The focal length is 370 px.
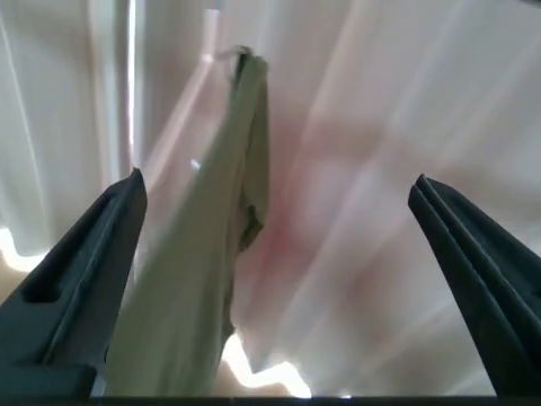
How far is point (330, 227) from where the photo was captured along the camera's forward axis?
66.0 centimetres

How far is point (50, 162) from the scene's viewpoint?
66.6 centimetres

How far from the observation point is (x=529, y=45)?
0.400 metres

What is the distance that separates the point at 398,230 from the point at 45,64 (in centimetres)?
61.1

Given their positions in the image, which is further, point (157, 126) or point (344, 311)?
point (344, 311)

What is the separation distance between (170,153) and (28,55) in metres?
0.248

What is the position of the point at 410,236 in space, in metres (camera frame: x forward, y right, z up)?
(0.631, 0.238, -0.057)

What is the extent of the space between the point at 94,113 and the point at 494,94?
0.551 meters

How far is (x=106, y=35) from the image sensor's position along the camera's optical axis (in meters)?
0.459

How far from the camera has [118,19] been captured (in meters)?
0.444

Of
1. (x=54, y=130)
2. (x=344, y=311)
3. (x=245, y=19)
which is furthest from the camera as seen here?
(x=344, y=311)

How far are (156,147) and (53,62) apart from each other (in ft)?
0.608

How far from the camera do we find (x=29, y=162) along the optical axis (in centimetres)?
73.0

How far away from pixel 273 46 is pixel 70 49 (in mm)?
278

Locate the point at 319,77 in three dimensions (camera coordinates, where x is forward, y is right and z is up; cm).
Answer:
(46.7, 6.2, 16.0)

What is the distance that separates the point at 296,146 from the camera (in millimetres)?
557

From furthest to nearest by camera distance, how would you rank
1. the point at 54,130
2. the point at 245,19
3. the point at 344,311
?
the point at 344,311 > the point at 54,130 > the point at 245,19

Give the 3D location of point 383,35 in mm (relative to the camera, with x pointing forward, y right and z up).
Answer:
(421, 130, 192)

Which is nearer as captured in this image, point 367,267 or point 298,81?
point 298,81

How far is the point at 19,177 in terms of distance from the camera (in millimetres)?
759

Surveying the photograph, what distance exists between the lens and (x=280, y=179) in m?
0.613

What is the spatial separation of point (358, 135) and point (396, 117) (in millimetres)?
56
